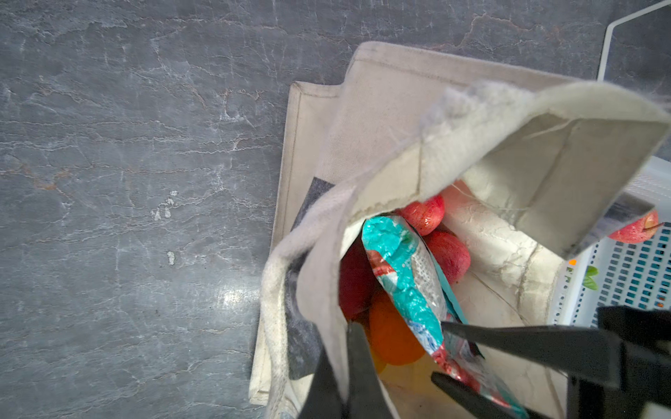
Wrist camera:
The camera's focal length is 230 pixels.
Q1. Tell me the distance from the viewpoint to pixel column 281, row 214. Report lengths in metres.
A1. 0.286 m.

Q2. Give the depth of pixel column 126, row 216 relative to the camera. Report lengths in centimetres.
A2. 25.0 cm.

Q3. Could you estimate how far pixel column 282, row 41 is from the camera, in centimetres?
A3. 26.2 cm.

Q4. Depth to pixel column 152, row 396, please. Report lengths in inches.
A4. 11.0 in.

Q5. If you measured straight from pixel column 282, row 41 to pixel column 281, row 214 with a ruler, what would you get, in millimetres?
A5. 183 mm.

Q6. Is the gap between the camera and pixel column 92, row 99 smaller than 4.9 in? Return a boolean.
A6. False

